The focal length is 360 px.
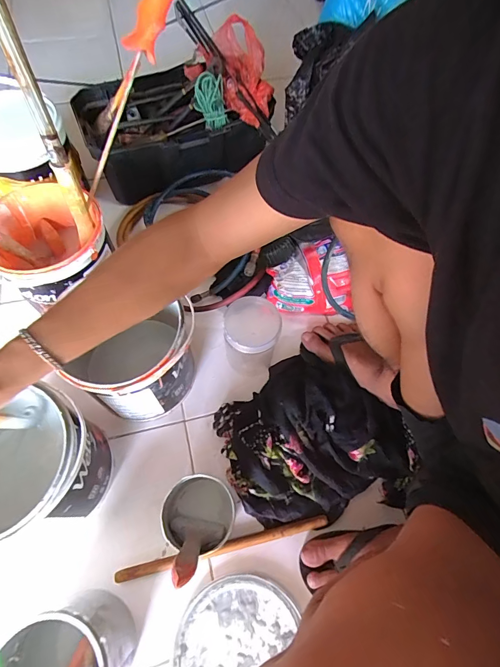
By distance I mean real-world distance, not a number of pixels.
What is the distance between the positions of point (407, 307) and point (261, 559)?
432mm

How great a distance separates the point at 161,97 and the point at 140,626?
2.916 feet

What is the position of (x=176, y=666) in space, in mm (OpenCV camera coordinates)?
(-93, 422, 457)

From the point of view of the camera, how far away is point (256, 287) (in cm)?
65.6

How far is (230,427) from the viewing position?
556mm

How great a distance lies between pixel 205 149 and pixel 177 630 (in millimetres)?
794

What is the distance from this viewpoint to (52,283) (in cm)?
53.5

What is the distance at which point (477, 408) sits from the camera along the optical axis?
25.3cm

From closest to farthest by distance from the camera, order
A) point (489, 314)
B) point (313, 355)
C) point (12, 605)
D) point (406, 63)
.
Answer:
point (406, 63), point (489, 314), point (12, 605), point (313, 355)

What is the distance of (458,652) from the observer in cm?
19.6

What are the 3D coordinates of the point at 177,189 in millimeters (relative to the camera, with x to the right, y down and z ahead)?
(-156, -308, 773)

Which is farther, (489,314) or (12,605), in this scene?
(12,605)

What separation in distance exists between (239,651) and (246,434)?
27.2cm

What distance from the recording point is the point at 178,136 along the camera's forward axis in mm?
709

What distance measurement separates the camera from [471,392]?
0.822ft

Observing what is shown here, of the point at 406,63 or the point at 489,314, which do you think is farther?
the point at 489,314

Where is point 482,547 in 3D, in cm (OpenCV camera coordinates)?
(18.3, 16.8, 28.4)

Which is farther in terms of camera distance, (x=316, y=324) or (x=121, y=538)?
(x=316, y=324)

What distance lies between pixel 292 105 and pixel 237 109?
0.104 metres

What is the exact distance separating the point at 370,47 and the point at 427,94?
0.048m

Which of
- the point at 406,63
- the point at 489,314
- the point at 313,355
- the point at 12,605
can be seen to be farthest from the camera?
the point at 313,355

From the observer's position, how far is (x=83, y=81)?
0.951 m

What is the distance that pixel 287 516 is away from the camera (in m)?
0.535
